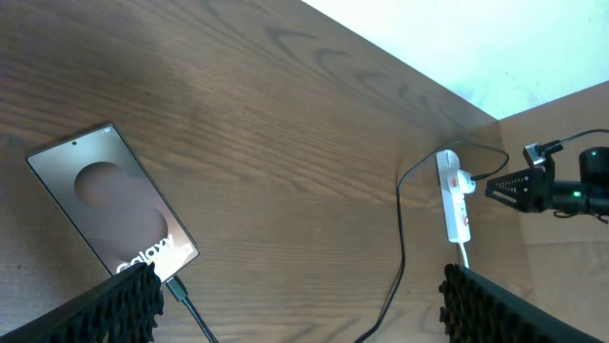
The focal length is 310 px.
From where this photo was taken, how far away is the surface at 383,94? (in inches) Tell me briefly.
The surface at 383,94 sits 25.5 in from the camera.
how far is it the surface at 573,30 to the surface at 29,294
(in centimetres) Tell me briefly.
The real-world distance between the surface at 573,30 and the surface at 29,294 is approximately 98.0 cm.
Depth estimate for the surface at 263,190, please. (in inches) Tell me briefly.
From where the picture was taken, the surface at 263,190 is about 16.2 in away.
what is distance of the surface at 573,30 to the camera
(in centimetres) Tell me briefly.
The camera is separated from the surface at 573,30 by 65.5 cm.
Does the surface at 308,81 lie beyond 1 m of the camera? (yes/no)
No
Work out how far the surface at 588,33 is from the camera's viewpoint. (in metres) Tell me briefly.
The camera sees the surface at 588,33 at a depth of 0.666 m.
